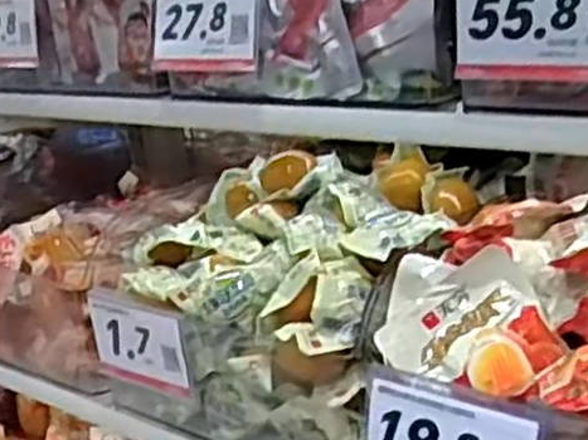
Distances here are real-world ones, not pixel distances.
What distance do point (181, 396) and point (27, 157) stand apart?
1.265ft

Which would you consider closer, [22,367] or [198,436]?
[198,436]

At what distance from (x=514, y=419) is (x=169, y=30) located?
360 millimetres

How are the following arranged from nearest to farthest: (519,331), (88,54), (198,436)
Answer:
(519,331)
(198,436)
(88,54)

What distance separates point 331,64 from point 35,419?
19.74 inches

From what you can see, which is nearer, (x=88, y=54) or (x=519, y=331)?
(x=519, y=331)

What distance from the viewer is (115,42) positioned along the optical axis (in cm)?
71.0

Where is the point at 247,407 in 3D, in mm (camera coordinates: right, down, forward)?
(-31, 124, 594)

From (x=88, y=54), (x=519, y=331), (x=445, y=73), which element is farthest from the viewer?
(x=88, y=54)

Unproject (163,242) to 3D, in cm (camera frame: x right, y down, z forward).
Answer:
(-9.4, 1.6, 64.2)

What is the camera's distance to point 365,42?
0.576m

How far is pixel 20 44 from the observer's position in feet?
2.517

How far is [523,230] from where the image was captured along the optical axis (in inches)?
21.78

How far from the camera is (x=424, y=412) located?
489 millimetres

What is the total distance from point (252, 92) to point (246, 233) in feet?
0.339

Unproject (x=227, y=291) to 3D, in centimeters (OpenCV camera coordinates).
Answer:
(-4.3, 4.6, 58.5)

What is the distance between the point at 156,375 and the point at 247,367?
82 millimetres

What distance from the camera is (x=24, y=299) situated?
73.0cm

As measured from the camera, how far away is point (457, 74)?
0.537 meters

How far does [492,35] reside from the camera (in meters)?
0.513

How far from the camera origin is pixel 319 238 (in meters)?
0.577

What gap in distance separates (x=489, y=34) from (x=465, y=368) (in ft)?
0.602

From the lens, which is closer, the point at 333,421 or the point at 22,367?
the point at 333,421
